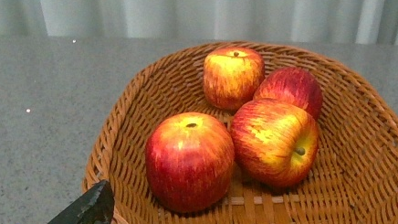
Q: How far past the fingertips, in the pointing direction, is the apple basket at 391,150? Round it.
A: 0.14 m
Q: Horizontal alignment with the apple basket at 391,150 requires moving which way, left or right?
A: right
